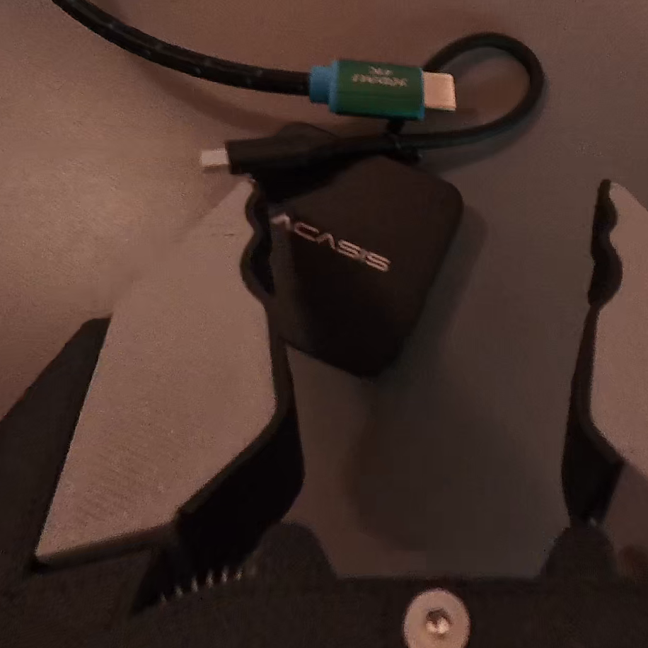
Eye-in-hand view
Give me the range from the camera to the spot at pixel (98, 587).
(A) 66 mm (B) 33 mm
A

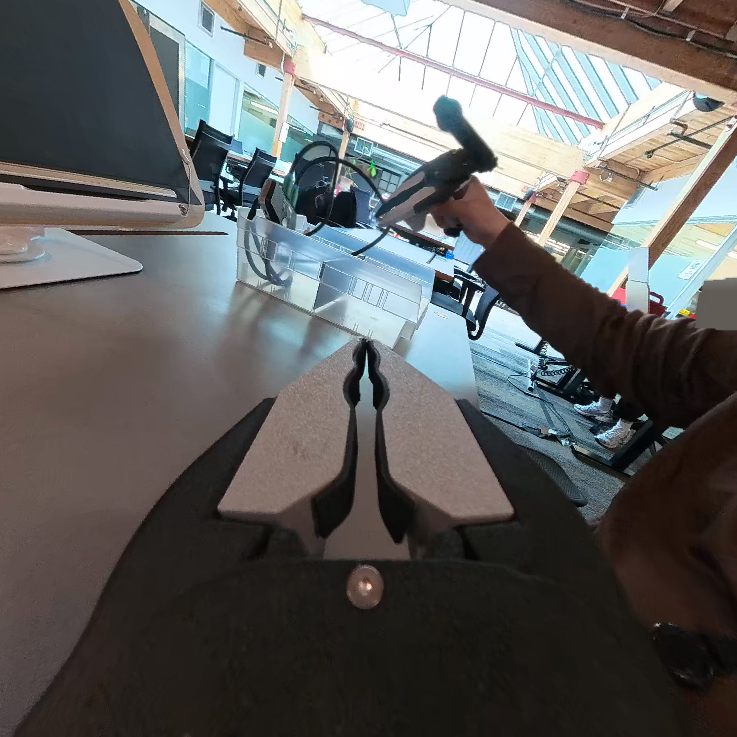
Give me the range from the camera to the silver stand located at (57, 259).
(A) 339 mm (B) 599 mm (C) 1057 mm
A

